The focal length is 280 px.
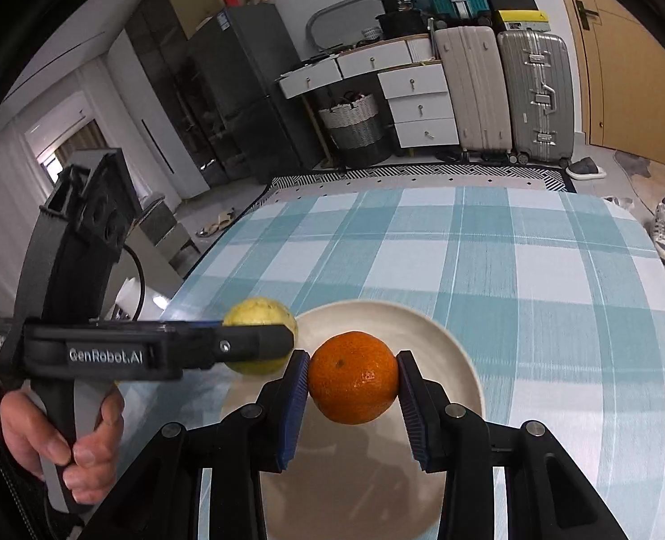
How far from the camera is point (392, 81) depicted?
3.745 feet

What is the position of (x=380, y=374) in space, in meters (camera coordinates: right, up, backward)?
(0.019, -0.041, -0.103)

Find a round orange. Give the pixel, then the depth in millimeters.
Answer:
(353, 377), 102 millimeters

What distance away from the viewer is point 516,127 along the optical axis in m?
0.99

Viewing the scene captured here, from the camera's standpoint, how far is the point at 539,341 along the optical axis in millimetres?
157

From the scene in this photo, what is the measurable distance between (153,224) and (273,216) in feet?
4.15

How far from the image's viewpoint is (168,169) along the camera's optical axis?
2.58 meters

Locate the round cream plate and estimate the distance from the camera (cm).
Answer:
(451, 362), 16.2 cm

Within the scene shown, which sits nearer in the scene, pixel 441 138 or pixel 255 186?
pixel 441 138

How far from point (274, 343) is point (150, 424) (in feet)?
0.82

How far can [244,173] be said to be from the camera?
7.451 feet

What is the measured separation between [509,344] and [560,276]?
0.09m

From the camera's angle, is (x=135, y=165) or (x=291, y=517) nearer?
(x=291, y=517)

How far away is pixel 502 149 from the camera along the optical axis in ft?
3.67

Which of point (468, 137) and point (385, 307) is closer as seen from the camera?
point (385, 307)

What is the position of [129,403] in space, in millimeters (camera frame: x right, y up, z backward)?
(-287, -174, -270)

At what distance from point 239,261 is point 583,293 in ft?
1.40

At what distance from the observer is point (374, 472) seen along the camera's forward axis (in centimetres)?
13.9

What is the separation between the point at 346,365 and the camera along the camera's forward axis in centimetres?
10.5
